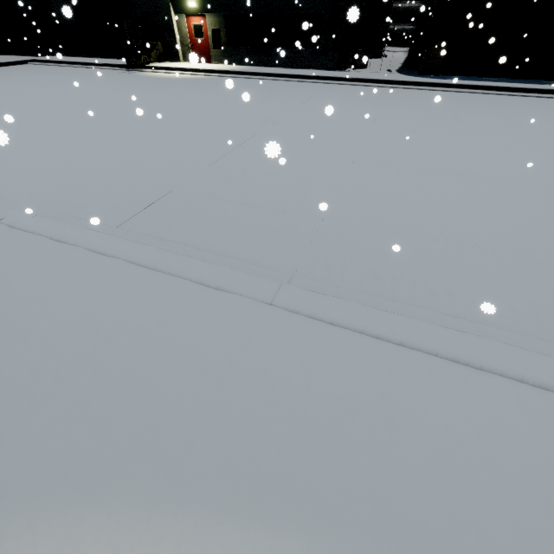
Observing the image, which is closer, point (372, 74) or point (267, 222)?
point (267, 222)

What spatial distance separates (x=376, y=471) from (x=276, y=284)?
6.05 ft

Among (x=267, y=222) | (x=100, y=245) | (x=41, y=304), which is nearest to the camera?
(x=41, y=304)

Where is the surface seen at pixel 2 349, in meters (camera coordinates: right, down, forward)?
(-2.46, 0.65, 2.47)

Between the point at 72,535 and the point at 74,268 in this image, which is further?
the point at 74,268

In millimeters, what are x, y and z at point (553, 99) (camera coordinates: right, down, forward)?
(11591, -7455, 11609)

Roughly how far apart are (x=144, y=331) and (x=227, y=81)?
3.65 m

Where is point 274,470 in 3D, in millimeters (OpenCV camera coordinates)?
(-14, 1274, 1824)

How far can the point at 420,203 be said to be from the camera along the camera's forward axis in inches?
196

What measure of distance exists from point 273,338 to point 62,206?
4.80m

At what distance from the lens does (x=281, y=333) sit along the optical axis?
2617 mm

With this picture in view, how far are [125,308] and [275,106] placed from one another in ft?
34.5

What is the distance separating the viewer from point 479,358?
238cm

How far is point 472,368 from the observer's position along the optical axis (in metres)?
2.35

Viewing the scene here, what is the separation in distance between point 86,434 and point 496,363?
3258mm

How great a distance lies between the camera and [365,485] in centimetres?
176

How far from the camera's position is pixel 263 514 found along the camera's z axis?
1.66 m

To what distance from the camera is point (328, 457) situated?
73.7 inches

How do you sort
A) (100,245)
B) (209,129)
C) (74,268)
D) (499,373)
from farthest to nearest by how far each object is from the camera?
(209,129) > (100,245) > (74,268) > (499,373)

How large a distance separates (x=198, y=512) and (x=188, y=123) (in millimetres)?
9872

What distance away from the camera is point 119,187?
18.0ft

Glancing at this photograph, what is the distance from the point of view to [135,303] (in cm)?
288

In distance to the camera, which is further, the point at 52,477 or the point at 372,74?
the point at 372,74
